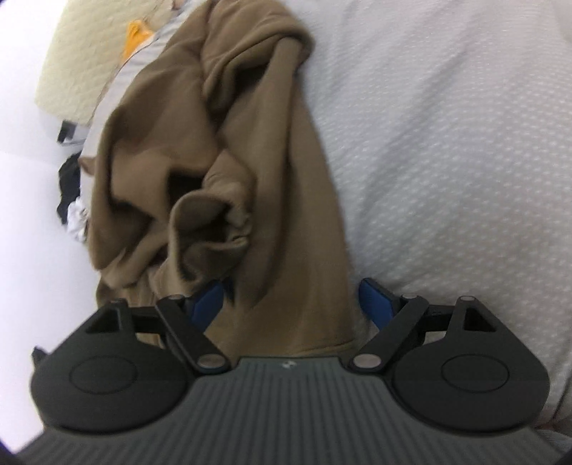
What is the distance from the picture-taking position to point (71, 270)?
3.313 ft

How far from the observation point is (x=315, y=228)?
5.82 inches

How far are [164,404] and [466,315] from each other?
9.6 cm

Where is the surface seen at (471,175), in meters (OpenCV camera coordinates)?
(0.084, -0.025, 0.104)

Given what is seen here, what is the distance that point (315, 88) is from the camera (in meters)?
0.175

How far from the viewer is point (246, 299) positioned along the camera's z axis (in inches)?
6.25

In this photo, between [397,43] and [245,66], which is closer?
[397,43]

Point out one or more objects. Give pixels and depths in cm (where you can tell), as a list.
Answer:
- bed cover (446, 143): 11.3 cm
- quilted cream headboard (78, 61)

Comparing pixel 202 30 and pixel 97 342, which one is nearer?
pixel 97 342

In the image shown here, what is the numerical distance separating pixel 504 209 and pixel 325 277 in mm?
98

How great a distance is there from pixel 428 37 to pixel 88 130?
4.400ft

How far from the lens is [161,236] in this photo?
0.646 feet

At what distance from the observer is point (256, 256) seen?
0.157 m

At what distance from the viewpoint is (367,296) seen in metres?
0.124

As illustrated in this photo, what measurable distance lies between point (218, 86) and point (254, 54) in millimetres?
43

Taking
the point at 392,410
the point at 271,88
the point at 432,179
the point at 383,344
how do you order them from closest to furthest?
the point at 392,410 → the point at 383,344 → the point at 432,179 → the point at 271,88

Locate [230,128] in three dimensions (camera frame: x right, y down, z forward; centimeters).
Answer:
(-5.0, -8.0, 19.9)

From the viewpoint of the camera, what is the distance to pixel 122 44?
63.8cm
